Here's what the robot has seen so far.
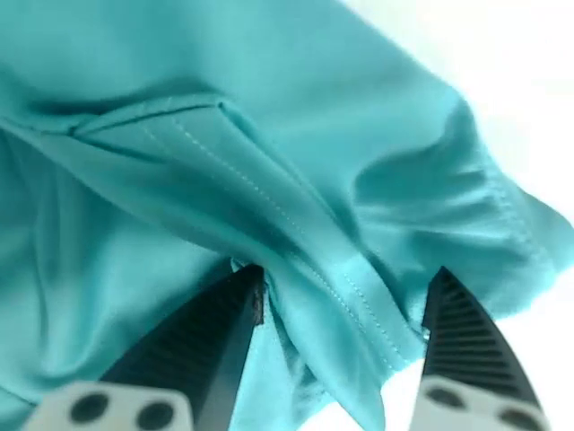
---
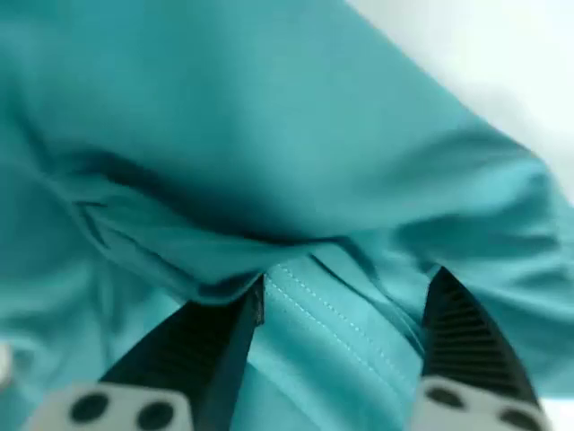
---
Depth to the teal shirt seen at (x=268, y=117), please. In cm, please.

The teal shirt seen at (x=268, y=117) is at a depth of 12.1 cm.

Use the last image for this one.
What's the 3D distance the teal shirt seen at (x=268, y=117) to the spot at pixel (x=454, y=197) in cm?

Going straight from the teal shirt seen at (x=268, y=117) to the spot at pixel (x=454, y=197) covers 6.6 cm.

